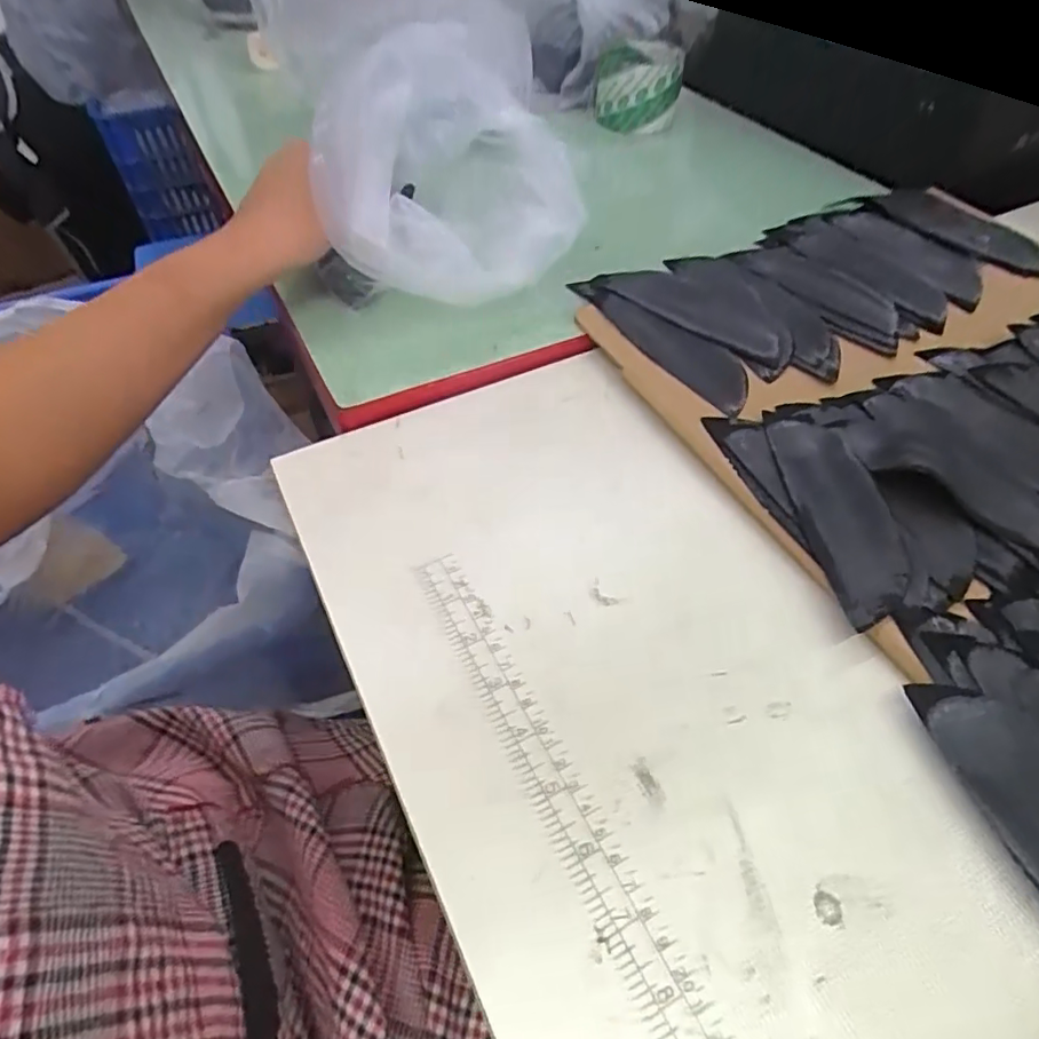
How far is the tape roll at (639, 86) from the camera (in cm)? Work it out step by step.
Opposite edges: (638, 40), (638, 133)
Physical span: about 9.4 cm
Span in pixels = 133 - 40 = 93 px
Focal length: about 640 px
Distance = focal length * physical span / span in pixels = 640 * 9.4 / 93 = 64.7 cm
